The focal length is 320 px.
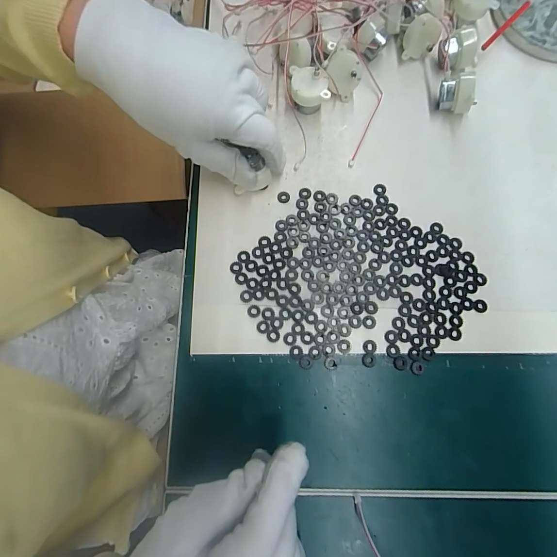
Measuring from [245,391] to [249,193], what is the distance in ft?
0.537

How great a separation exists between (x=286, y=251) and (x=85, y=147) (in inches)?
11.63

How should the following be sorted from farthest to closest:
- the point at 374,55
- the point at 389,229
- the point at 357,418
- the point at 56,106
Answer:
the point at 56,106 > the point at 374,55 > the point at 389,229 > the point at 357,418

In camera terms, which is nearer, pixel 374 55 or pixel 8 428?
pixel 8 428

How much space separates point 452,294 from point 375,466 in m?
0.144

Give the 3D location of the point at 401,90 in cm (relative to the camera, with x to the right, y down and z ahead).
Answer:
(11.7, -18.0, 30.8)

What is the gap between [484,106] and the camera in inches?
11.79

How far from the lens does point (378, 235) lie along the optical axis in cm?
27.3

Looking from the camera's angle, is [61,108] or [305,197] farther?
[61,108]

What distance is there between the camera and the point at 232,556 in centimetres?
15.8

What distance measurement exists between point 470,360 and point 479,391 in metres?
0.023

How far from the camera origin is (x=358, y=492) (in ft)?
0.752

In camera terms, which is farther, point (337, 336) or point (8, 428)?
point (337, 336)

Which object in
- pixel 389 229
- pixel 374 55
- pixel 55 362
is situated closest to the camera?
pixel 55 362

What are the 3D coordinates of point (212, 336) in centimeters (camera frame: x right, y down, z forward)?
(-5.2, 4.6, 25.6)

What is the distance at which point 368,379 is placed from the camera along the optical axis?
248 mm

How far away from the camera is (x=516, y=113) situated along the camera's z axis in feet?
0.982

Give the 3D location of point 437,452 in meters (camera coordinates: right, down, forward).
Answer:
(0.115, 0.127, 0.235)

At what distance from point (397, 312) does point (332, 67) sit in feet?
0.714

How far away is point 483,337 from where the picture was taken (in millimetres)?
253

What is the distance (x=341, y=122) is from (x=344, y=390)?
0.237 m

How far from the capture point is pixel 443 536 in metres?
0.223

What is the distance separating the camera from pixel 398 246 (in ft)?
0.889
